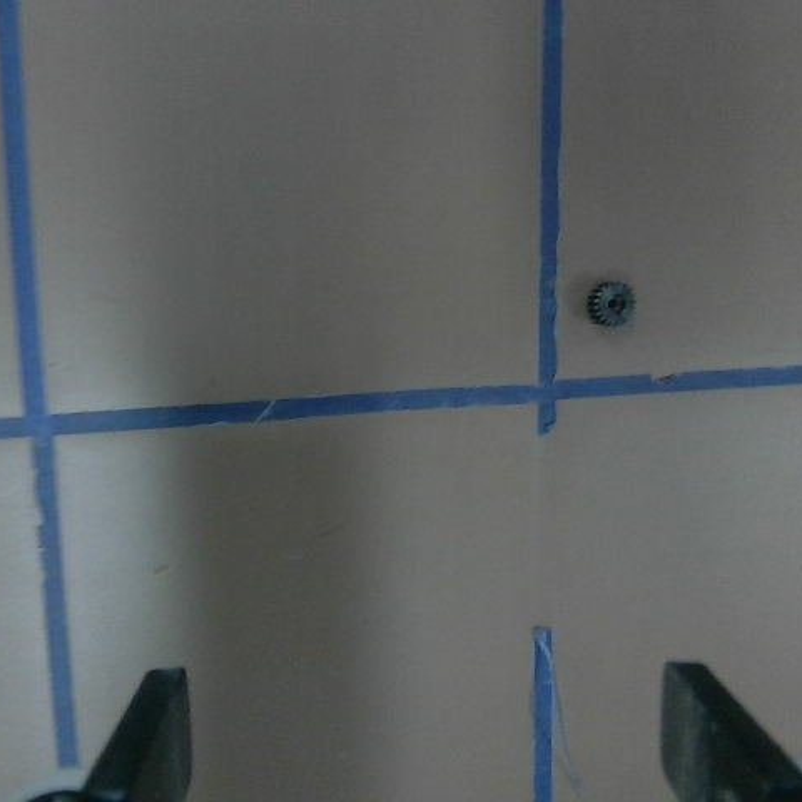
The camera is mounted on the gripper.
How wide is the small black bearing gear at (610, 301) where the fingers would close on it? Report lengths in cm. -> 2.4 cm
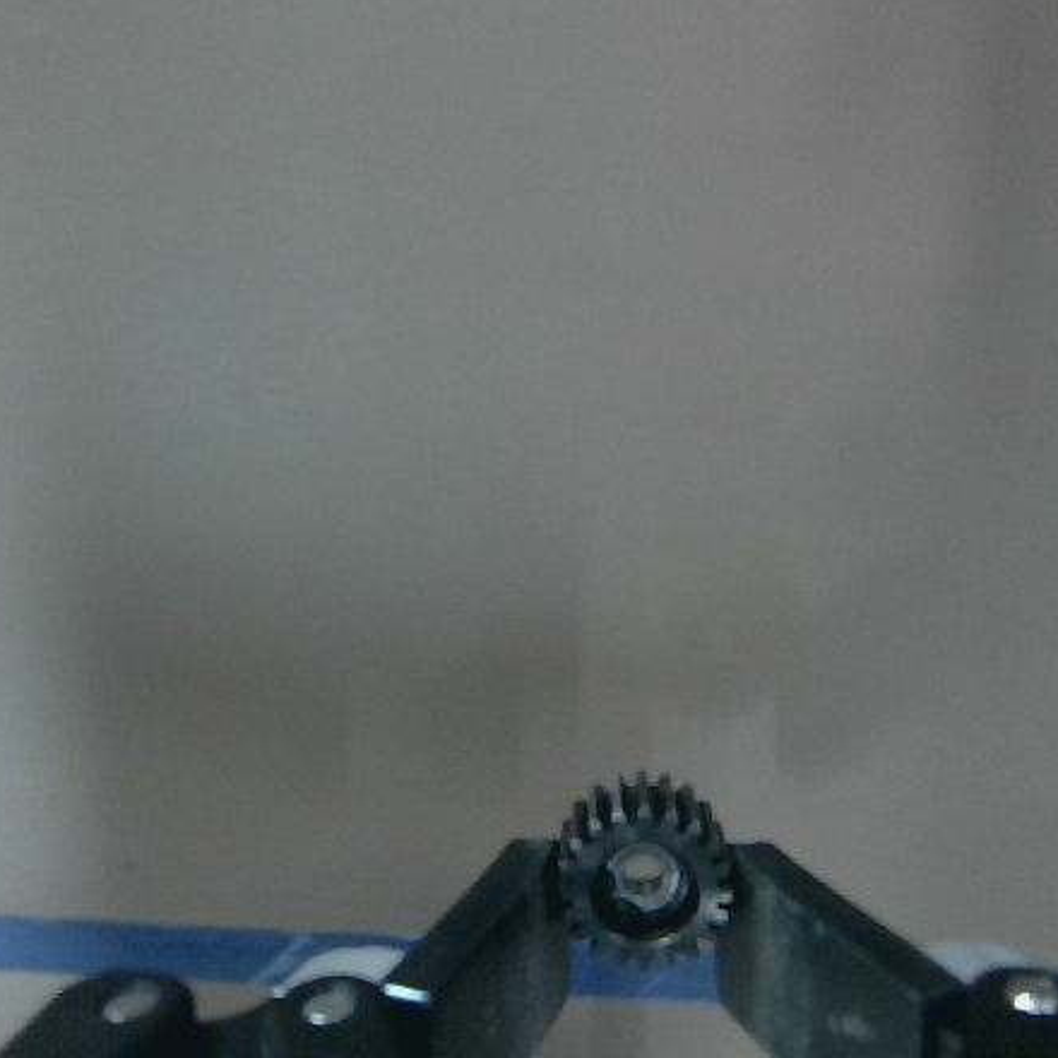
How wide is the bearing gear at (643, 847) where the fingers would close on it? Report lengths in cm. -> 2.1 cm
